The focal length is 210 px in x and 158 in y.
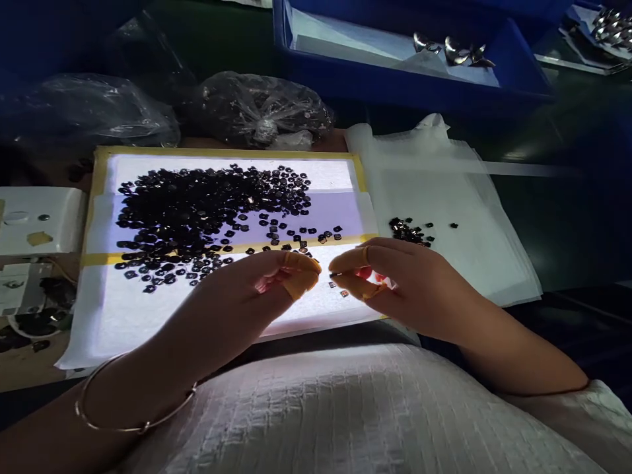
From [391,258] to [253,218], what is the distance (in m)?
0.185

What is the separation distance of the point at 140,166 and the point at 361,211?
0.263 m

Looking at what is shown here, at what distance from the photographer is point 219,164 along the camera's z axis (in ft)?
0.912

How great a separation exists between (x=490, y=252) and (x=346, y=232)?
0.264 metres

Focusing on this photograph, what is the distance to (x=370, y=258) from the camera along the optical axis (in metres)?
0.139

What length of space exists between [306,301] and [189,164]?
25.4 cm

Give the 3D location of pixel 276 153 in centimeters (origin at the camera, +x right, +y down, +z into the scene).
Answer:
(-5.2, -15.3, 30.0)

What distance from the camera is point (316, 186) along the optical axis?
0.277m

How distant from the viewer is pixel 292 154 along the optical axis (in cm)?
29.9

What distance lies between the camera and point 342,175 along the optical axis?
28.4cm

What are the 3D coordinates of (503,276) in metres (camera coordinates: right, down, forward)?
(0.310, 0.086, 0.290)

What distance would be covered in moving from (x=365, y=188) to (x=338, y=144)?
12.6cm

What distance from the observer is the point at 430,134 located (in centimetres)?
35.8

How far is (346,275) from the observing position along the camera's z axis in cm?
16.6

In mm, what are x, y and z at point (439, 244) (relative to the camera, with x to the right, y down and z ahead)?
(198, 16, 299)

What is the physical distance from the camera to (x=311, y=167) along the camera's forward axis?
11.23 inches

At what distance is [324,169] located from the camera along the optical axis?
0.286m
